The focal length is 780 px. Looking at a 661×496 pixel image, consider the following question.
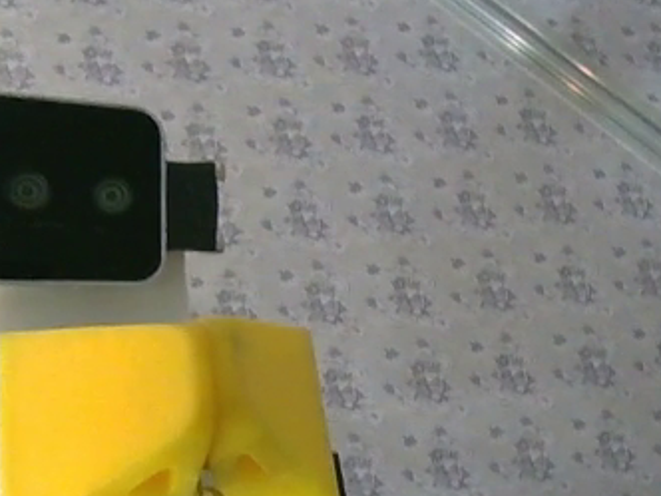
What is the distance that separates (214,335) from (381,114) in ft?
2.39

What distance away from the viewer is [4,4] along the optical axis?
2.698 feet

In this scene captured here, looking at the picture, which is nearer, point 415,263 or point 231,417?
point 231,417

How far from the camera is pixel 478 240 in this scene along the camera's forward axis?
0.79 m

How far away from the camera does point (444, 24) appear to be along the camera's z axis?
0.84 metres

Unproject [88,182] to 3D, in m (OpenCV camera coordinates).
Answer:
(-0.054, -0.014, 0.179)

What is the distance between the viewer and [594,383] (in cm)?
76.2

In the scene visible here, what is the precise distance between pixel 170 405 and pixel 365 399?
2.155 feet

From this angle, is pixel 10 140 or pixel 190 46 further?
pixel 190 46

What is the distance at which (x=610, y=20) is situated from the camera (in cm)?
75.1

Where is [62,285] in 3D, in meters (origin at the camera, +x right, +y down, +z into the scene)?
(-0.059, 0.009, 0.174)

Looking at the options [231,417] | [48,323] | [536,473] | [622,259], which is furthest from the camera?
[622,259]

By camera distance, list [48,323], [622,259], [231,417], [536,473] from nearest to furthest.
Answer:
[231,417] → [48,323] → [536,473] → [622,259]

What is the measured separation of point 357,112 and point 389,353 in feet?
0.82

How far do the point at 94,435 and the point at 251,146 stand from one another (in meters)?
0.71

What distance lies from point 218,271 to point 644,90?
0.47 m

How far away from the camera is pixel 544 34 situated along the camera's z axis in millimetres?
824

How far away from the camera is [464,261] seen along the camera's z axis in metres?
0.78

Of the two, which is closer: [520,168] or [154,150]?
[154,150]

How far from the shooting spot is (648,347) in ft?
2.54

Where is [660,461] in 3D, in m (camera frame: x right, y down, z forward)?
(0.332, 0.214, 0.747)

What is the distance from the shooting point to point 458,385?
0.75 m

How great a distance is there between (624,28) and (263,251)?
0.40 meters
